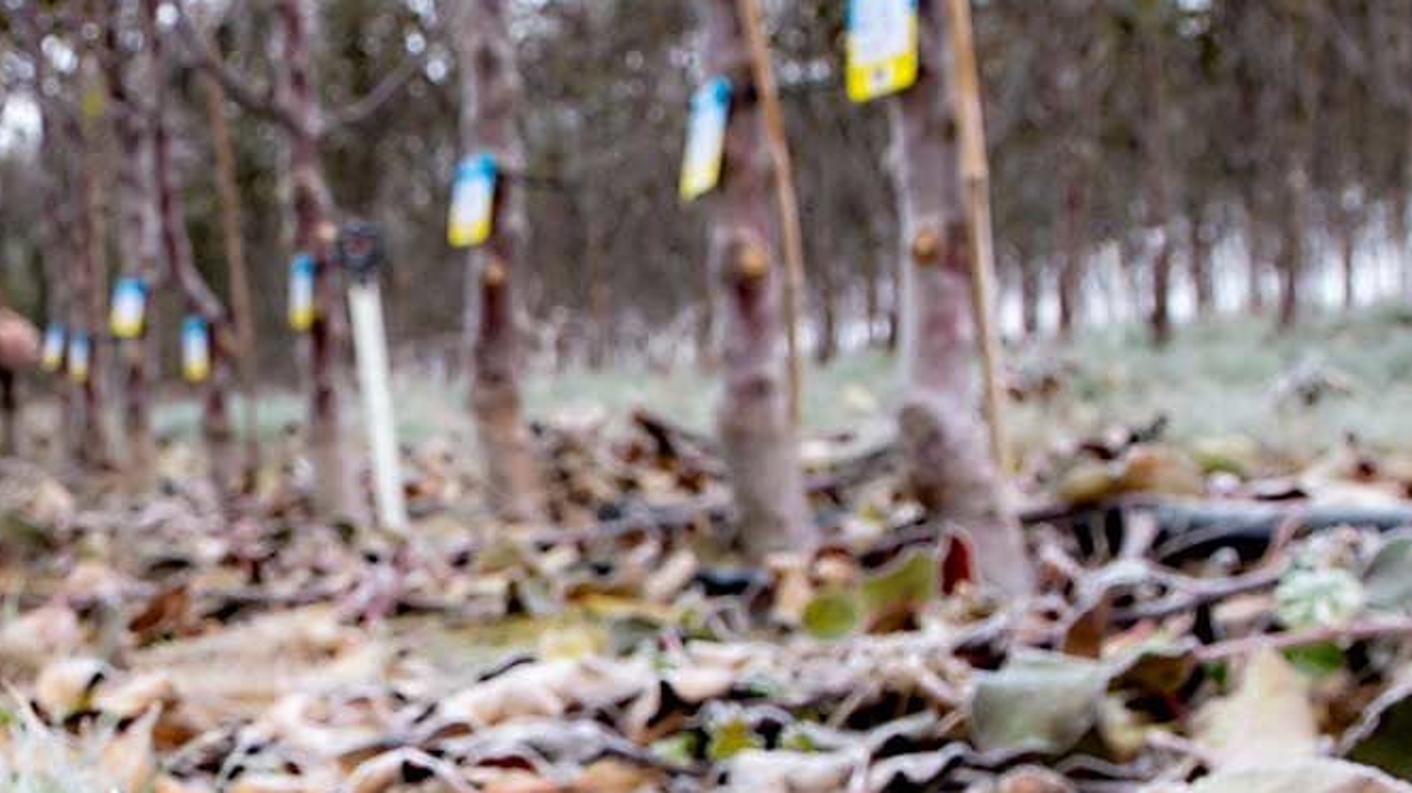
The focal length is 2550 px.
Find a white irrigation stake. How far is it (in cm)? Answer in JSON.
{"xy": [373, 370], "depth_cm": 402.4}
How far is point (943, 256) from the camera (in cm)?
254.3
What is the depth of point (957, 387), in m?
2.586
